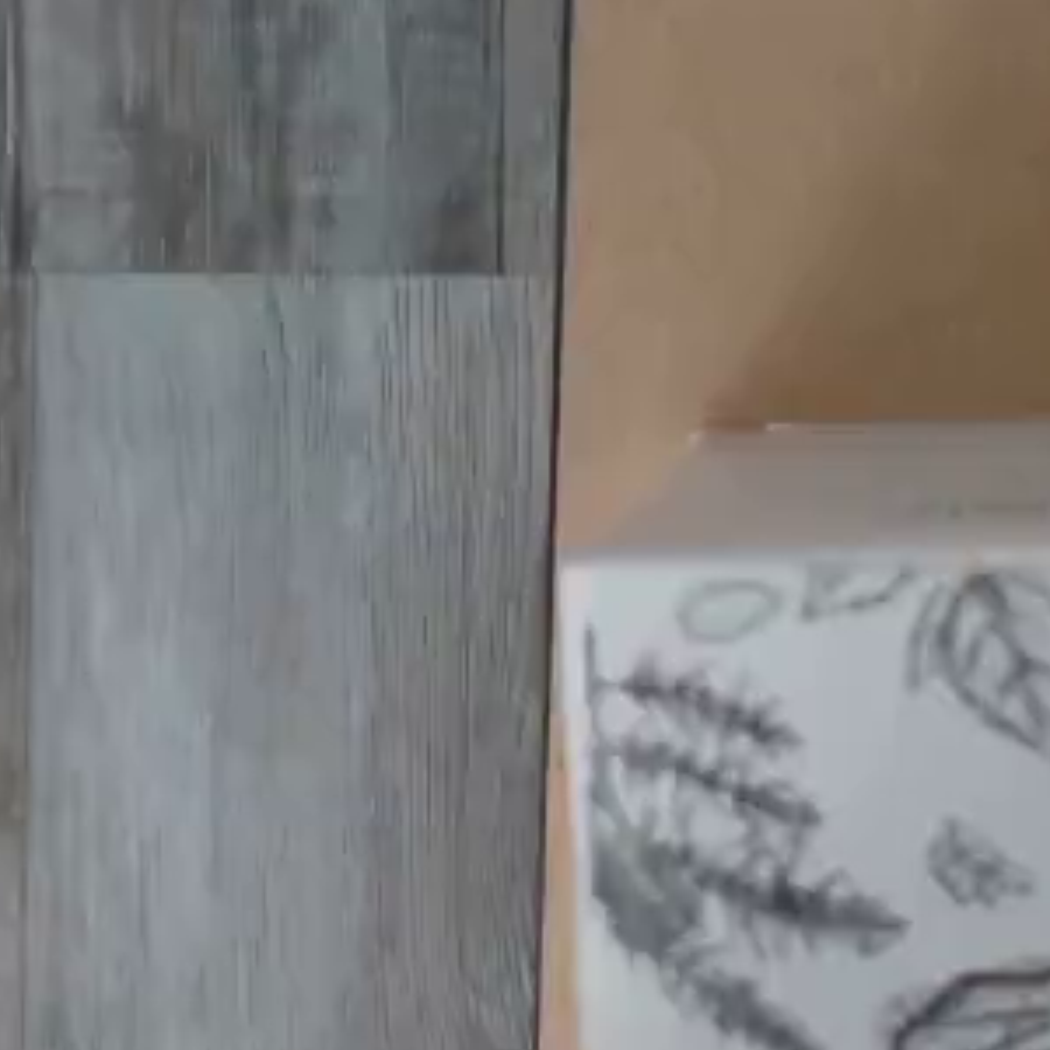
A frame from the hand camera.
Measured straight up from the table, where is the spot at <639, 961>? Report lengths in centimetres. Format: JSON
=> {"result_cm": 18.1}
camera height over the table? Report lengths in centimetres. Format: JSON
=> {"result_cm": 29.1}
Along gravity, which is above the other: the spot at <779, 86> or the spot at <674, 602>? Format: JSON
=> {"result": "spot at <674, 602>"}
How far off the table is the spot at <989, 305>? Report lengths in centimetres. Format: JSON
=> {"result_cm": 0.0}
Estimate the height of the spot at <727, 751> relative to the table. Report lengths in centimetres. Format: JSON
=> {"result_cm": 18.1}
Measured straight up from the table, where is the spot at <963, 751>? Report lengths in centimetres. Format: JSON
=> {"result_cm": 18.2}
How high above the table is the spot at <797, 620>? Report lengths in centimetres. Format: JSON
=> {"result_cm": 18.1}
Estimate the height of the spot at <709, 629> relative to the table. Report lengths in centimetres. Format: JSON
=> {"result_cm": 18.1}
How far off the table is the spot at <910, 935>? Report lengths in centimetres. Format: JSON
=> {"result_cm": 18.3}
